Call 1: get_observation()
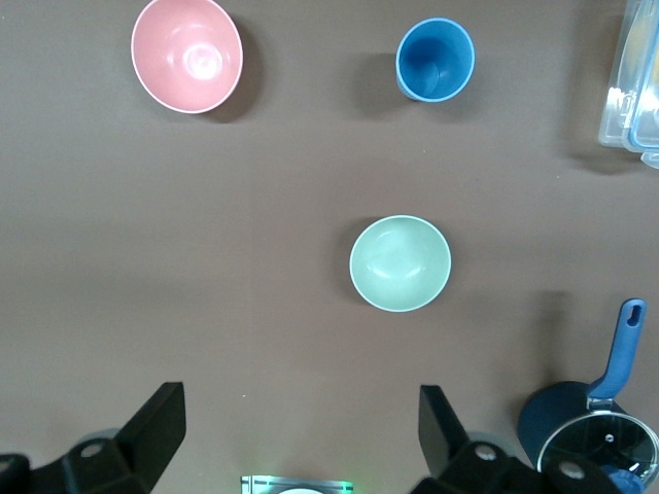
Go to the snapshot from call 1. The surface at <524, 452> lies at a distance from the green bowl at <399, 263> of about 40.1 centimetres.
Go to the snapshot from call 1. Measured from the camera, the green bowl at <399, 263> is 57.9 centimetres away.
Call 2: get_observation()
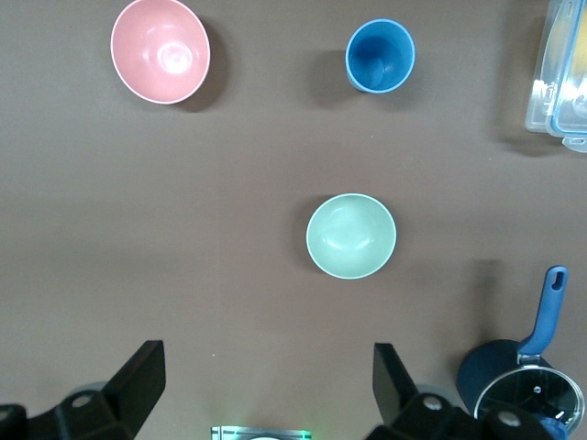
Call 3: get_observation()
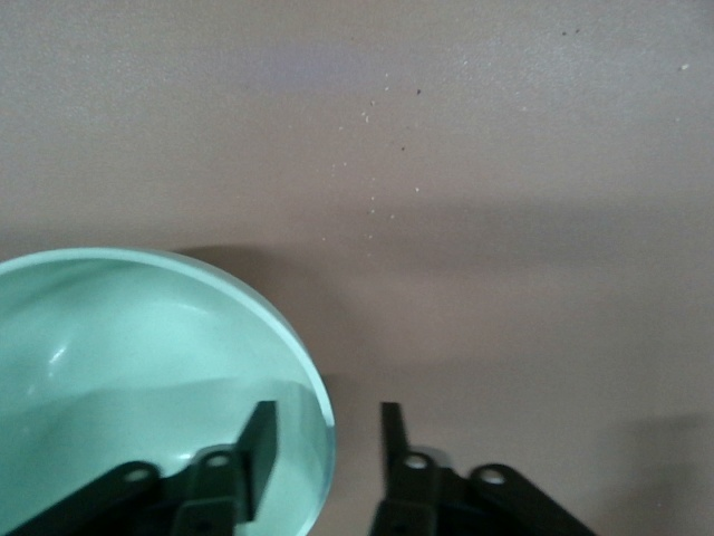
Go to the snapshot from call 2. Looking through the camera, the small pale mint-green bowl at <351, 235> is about 58.1 centimetres away.
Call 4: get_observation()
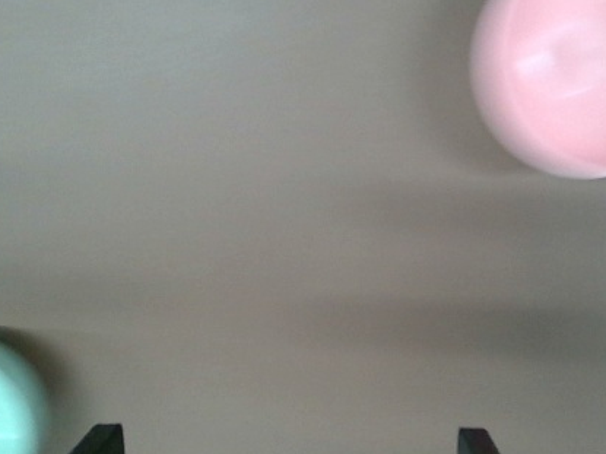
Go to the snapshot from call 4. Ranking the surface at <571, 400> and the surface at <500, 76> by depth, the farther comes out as the surface at <571, 400>.
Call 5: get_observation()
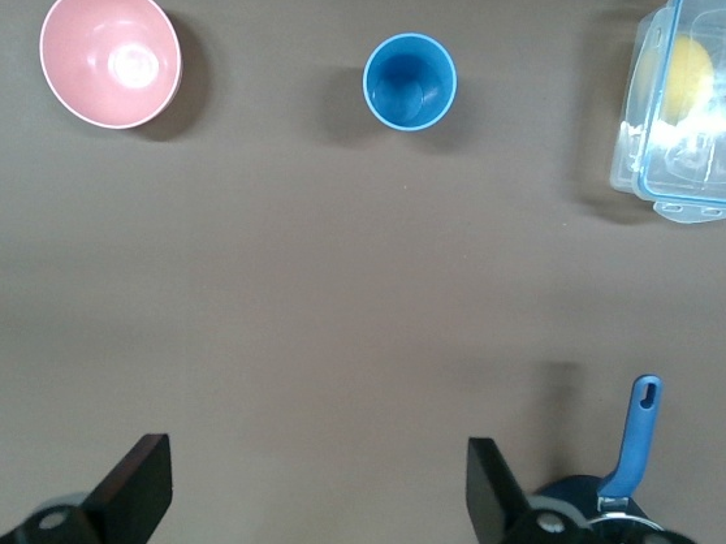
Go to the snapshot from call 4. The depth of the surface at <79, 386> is 45.3 centimetres.
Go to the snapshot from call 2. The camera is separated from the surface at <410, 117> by 54.1 centimetres.
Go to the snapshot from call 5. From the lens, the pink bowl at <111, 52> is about 51.7 centimetres away.
